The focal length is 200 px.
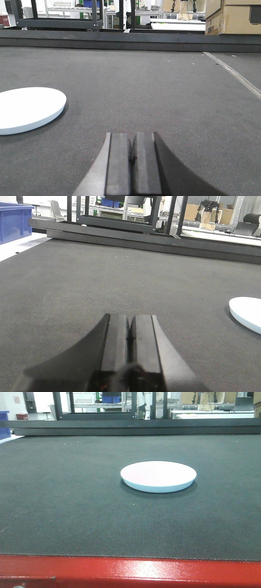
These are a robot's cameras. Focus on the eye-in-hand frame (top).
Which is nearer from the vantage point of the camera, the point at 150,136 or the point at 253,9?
the point at 150,136

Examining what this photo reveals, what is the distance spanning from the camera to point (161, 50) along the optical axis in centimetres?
95.3

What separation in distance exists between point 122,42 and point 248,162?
0.753 m

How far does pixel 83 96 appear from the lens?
50.7 cm

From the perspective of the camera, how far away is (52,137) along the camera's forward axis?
355mm

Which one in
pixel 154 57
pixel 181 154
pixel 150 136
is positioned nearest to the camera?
pixel 150 136

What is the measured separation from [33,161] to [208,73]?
1.900ft

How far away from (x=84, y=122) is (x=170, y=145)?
171 mm

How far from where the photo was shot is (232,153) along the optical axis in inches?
12.77

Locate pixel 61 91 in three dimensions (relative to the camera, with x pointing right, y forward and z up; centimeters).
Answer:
(-18.1, 53.1, 0.0)

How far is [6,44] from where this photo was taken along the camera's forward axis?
982mm

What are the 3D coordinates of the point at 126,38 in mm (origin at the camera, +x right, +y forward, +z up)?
(-16, 932, 247)

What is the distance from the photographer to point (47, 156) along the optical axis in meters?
0.312

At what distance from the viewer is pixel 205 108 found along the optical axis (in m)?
0.456

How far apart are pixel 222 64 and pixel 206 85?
23.6 cm

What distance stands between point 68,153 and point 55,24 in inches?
57.38

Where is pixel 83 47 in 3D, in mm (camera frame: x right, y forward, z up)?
(-223, 967, 209)

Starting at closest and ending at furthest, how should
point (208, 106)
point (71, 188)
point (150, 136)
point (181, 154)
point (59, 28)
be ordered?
point (150, 136)
point (71, 188)
point (181, 154)
point (208, 106)
point (59, 28)

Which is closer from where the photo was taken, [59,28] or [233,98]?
[233,98]

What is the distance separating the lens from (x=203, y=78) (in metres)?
0.633

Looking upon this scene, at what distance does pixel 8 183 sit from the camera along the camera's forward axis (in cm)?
26.4

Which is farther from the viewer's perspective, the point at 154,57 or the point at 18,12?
the point at 18,12

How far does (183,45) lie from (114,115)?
643mm
